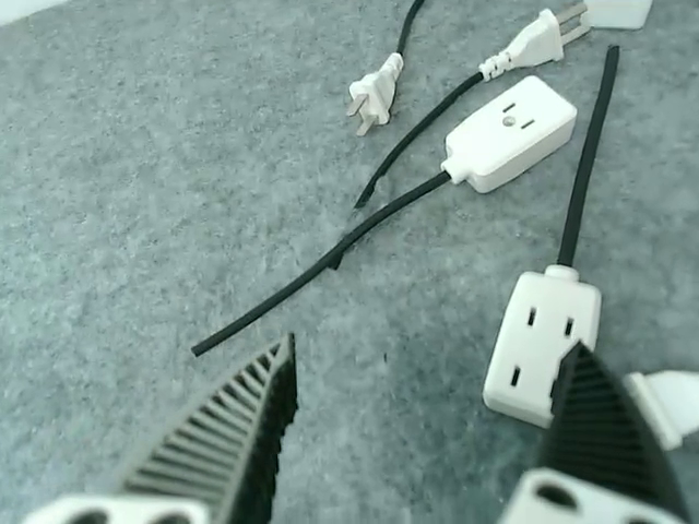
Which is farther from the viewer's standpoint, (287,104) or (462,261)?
(287,104)

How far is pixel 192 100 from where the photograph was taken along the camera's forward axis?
0.984 ft

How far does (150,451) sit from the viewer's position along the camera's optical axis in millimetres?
86

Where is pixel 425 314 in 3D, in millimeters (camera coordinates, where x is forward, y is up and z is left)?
(201, -21, -32)

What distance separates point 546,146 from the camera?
211 millimetres

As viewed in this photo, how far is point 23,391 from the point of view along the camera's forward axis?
0.234 meters

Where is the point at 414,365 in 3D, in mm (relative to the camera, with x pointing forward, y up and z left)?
(193, -40, -26)

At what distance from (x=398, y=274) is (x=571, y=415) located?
0.410 feet

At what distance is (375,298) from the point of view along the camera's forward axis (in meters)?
0.210

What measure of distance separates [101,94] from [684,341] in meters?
0.349

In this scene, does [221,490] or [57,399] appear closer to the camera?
[221,490]

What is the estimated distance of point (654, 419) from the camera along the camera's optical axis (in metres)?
0.154

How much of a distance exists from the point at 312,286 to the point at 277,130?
101mm

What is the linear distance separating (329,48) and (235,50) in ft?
0.211

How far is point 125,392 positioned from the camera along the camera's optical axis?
220 millimetres

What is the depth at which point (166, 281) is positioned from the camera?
0.794 feet

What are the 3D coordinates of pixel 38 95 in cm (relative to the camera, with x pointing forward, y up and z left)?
(34.6, 11.8, 21.7)

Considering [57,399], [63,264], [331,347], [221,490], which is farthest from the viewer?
[63,264]

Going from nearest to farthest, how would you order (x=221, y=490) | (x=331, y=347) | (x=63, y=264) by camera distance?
(x=221, y=490) < (x=331, y=347) < (x=63, y=264)

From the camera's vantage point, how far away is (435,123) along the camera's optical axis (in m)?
0.245

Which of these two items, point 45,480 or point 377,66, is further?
point 377,66

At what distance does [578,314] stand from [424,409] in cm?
6.4

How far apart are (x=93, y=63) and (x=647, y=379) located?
0.377 metres
